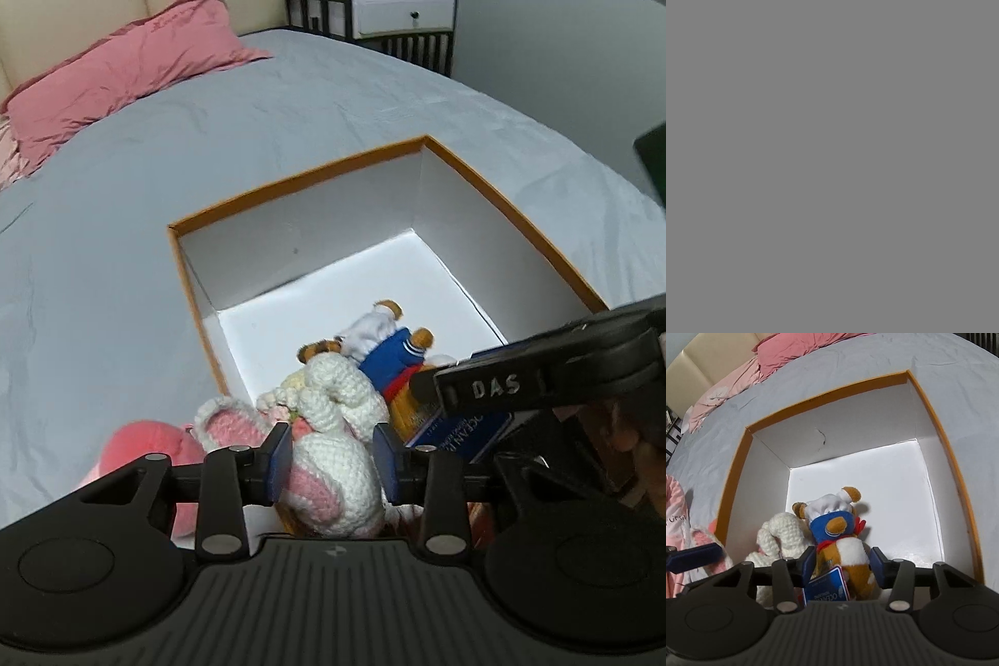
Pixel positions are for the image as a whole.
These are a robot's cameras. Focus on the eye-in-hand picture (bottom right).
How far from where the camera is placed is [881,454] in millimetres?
265

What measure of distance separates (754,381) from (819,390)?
0.577 meters

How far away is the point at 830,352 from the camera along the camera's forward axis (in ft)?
2.016

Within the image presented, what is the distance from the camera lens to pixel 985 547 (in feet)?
0.532

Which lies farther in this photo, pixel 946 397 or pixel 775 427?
pixel 946 397

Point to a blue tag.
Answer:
(826, 586)

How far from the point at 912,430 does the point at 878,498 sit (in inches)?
3.99

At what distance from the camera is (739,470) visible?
217mm

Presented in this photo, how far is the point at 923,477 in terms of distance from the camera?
226mm

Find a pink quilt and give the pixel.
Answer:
(667,516)

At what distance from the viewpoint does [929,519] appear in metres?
0.202

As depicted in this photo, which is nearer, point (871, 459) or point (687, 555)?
point (687, 555)

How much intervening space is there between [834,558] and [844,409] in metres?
0.160

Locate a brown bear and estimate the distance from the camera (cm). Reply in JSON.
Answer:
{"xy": [845, 550], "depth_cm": 14.3}

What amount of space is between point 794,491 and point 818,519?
0.151m

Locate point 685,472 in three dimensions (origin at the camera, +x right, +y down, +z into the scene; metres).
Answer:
(-0.648, -0.123, 0.653)

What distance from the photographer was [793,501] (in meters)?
0.294

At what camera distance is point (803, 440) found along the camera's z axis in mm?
254

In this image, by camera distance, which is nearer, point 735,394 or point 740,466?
point 740,466

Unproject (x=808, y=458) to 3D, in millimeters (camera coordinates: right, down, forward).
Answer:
(-37, -64, 291)

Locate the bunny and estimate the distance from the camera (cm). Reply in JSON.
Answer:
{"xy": [786, 529], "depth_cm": 18.6}
